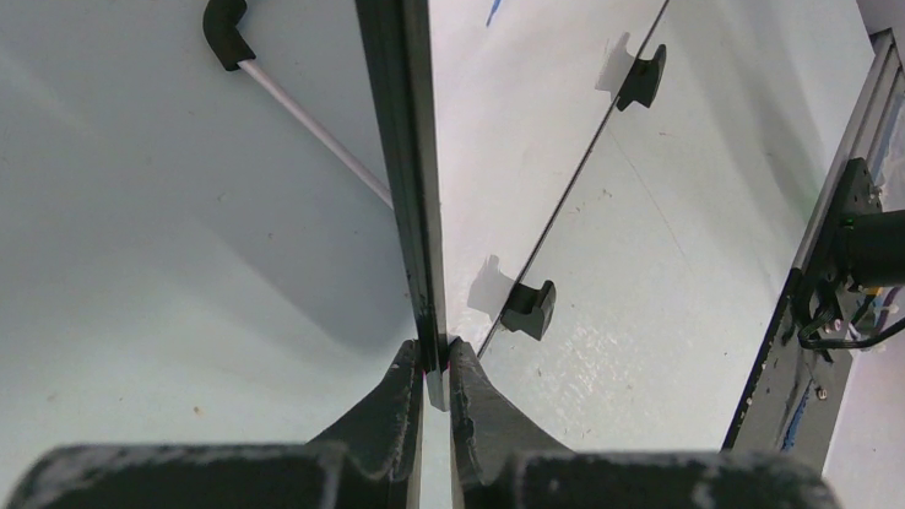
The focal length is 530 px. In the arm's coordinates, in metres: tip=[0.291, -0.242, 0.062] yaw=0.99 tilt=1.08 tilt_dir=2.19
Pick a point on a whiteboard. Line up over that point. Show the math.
Whiteboard: pixel (534, 49)
Going straight down, the gripper lands at: (352, 350)
Gap right in the image ≈ 0.087 m
Gap up in the image ≈ 0.142 m
Image right, in the arm's axes = (cos(yaw), sin(yaw)) = (cos(0.99), sin(0.99)) = (0.549, 0.836)
Image up, in the arm's axes = (-sin(yaw), cos(yaw)) = (-0.836, 0.549)
Move = gap right * image right + gap up * image up = 0.087 * (0.549, 0.836) + 0.142 * (-0.836, 0.549) = (-0.071, 0.151) m
Target = tip + move = (0.291, -0.242) + (-0.071, 0.151) = (0.220, -0.091) m
Length of the move = sqrt((-0.071)^2 + 0.151^2) = 0.167 m
Lined up before moving (within 0.02 m)? 0.167 >= 0.02, so no
